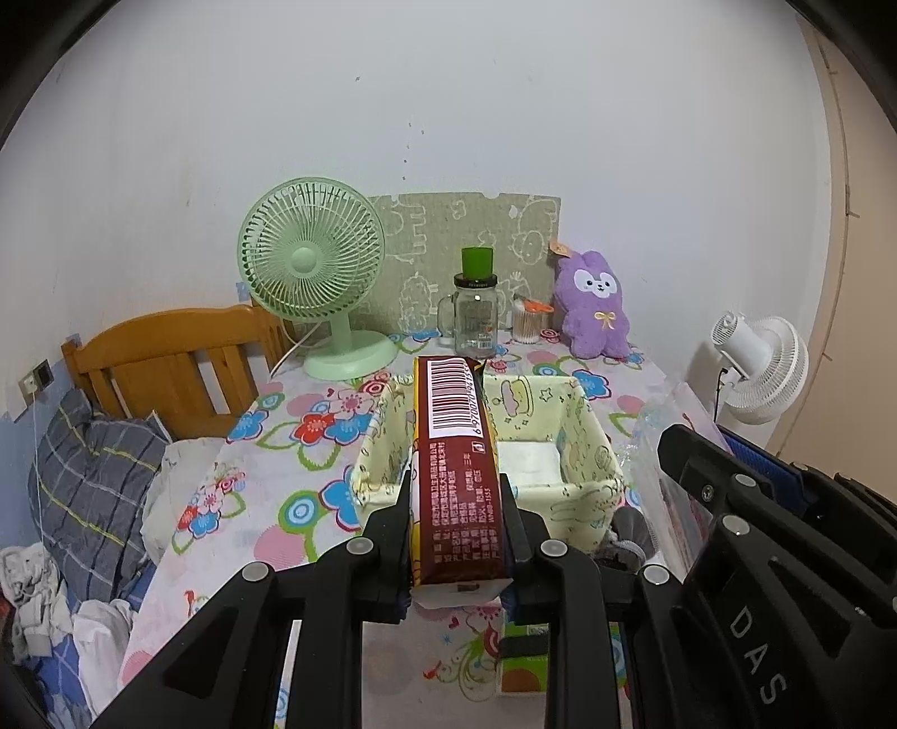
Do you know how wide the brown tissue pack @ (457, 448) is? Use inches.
0.8 inches
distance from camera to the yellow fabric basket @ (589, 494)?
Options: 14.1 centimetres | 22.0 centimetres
22.0 centimetres
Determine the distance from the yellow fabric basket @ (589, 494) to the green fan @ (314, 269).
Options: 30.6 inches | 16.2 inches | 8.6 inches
16.2 inches
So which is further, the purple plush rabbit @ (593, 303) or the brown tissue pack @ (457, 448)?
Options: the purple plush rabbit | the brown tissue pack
the purple plush rabbit
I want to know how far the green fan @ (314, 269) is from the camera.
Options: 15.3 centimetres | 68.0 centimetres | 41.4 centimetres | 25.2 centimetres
41.4 centimetres
